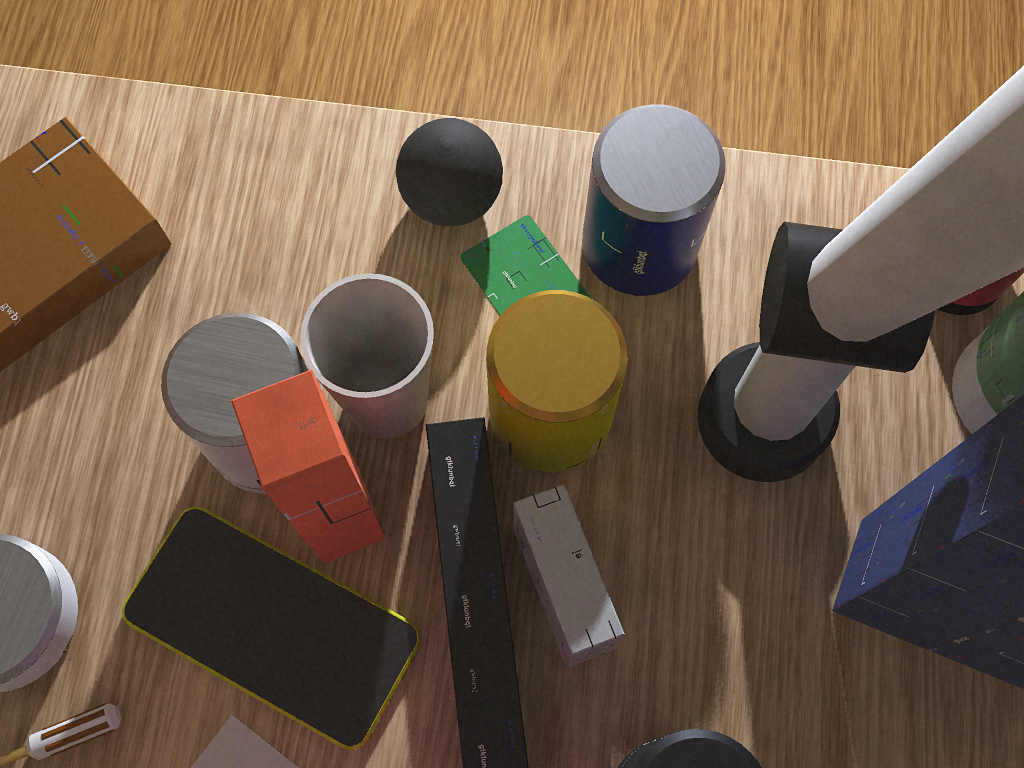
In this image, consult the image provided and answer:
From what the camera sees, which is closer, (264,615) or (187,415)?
(187,415)

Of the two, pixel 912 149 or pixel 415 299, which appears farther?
pixel 912 149

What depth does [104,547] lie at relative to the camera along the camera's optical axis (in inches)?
27.23

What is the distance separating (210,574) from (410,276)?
0.220 metres

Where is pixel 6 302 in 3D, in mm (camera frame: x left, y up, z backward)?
(302, 49, -704)

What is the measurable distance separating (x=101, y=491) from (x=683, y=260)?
373mm

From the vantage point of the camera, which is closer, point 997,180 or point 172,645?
point 997,180

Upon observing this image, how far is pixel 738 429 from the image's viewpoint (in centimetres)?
67.9

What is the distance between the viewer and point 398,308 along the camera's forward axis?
652 millimetres

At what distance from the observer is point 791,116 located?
160.1 centimetres

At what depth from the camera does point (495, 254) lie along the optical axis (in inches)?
29.62

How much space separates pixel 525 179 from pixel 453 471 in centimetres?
21.6

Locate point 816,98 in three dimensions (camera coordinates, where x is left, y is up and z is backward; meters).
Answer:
(-0.416, 0.390, -1.610)

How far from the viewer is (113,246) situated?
71.6 centimetres

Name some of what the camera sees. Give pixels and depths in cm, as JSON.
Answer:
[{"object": "ball", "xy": [449, 172], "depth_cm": 70.2}]

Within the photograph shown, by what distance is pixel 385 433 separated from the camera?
0.698 meters

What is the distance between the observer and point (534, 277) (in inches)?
29.42

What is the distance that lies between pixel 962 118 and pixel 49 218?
128.0 centimetres
